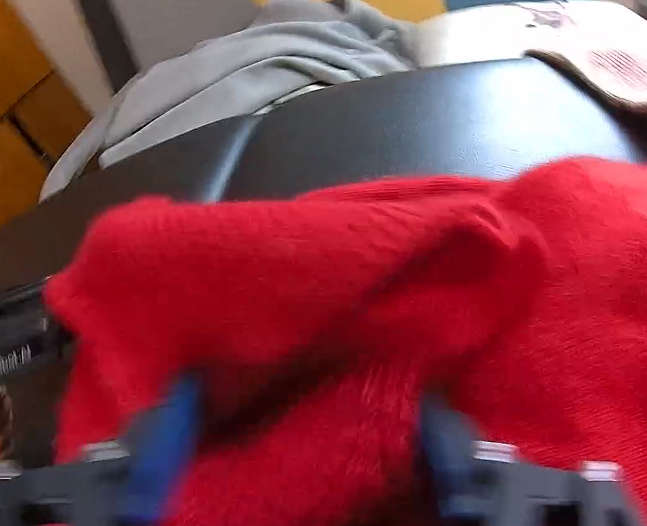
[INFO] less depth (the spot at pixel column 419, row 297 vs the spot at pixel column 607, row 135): The spot at pixel column 419, row 297
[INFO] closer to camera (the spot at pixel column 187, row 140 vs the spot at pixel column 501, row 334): The spot at pixel column 501, row 334
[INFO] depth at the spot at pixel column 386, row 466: 0.09 m
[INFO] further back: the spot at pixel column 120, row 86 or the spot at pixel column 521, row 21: The spot at pixel column 120, row 86
